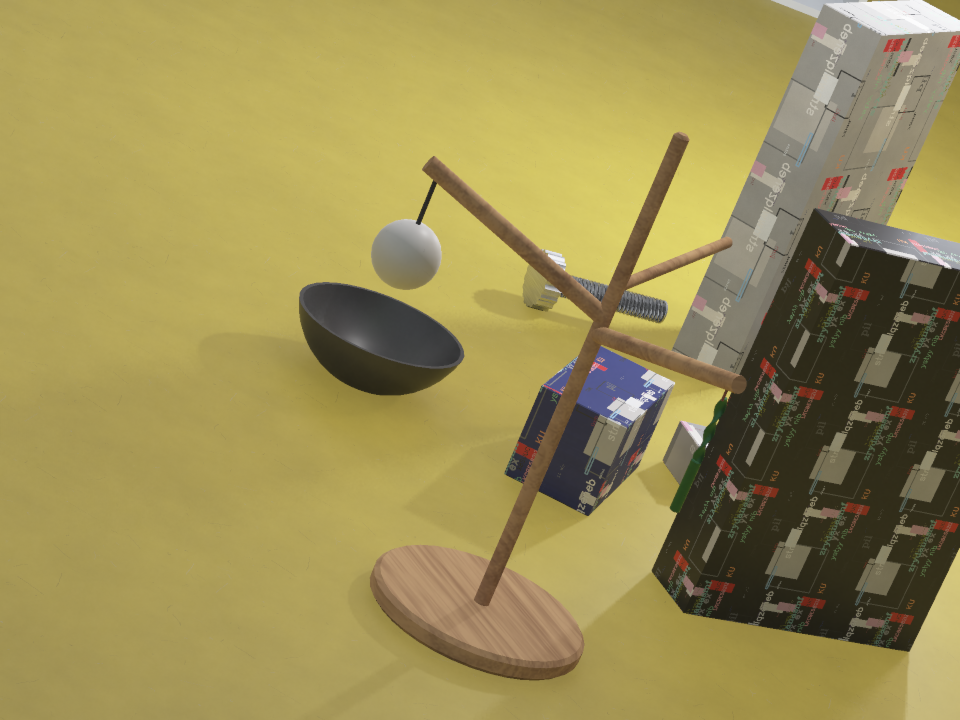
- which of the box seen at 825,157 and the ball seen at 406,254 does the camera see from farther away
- That would be the box.
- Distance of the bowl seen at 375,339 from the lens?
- I'd say 2.50 m.
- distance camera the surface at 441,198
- 2.91 m.
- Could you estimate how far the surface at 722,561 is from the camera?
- Roughly 2.29 m.
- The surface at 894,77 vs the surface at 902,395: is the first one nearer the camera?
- No
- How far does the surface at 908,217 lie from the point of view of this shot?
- 3.42 m from the camera.
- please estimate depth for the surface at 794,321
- The camera is 2.24 m from the surface at 794,321.
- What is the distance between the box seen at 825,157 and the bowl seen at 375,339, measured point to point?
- Estimated: 0.41 m.
